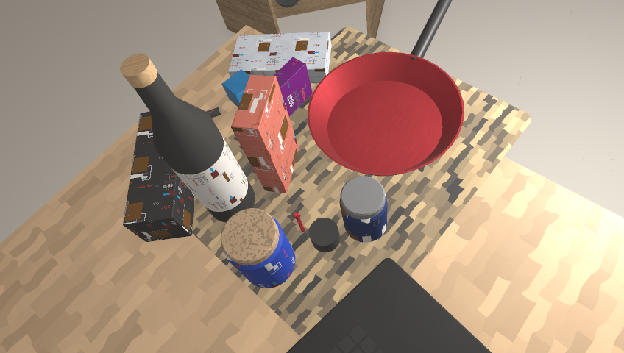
What's the extra depth of the box at pixel <156, 193> beyond the jar at pixel <258, 248> (cm)?
Approximately 11 cm.

Depth estimate for the cap at pixel <324, 234>, please. Use cm.
Close to 59 cm.

What is the Euclidean distance between the cap at pixel <324, 234> and the box at pixel <156, 193> (cm)?
Best guess: 25 cm.

Depth to the surface at <261, 62>, please. Use cm.
I'd estimate 76 cm.

Estimate how far from the lens the bottle at pixel <190, 143> is. Use cm.
Somewhere near 48 cm.

